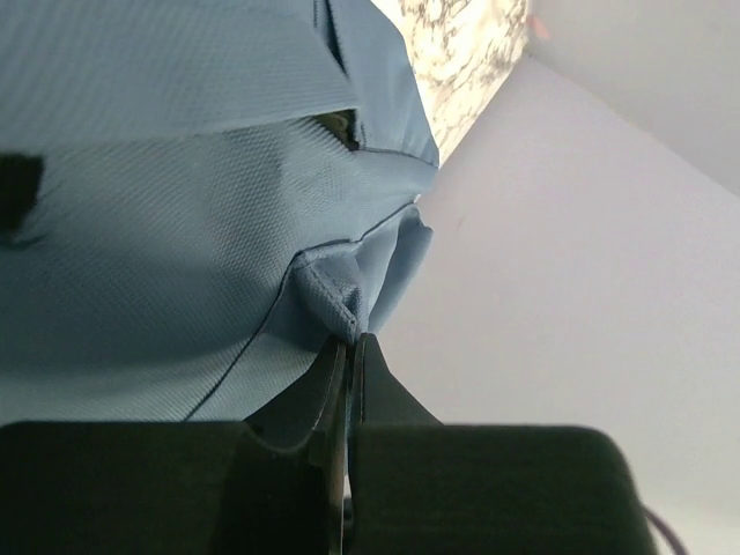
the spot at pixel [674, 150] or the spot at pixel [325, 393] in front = the spot at pixel [325, 393]
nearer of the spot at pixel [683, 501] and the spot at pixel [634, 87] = the spot at pixel [634, 87]
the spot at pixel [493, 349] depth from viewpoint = 29 inches
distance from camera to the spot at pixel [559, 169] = 27 inches
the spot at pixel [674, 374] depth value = 26 inches
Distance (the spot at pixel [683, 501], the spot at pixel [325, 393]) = 32 inches
